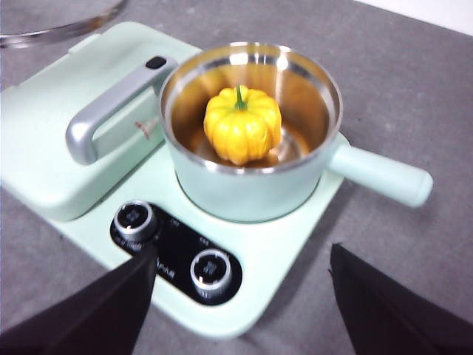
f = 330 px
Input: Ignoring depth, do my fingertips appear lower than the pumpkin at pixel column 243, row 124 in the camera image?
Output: Yes.
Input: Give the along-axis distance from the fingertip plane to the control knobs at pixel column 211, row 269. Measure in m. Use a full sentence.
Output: Along the tool axis, the control knobs at pixel column 211, row 269 sits beyond the tool tip by 0.119 metres.
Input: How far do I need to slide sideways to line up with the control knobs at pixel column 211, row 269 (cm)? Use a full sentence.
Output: Seen from the wrist camera, the control knobs at pixel column 211, row 269 is offset from the fingertips by 2.6 centimetres left.
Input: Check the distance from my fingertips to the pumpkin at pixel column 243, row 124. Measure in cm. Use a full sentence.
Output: The pumpkin at pixel column 243, row 124 sits 20.9 centimetres from the gripper's fingertips.
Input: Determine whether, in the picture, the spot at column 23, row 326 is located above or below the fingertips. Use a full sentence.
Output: In the picture, the spot at column 23, row 326 is below the fingertips.
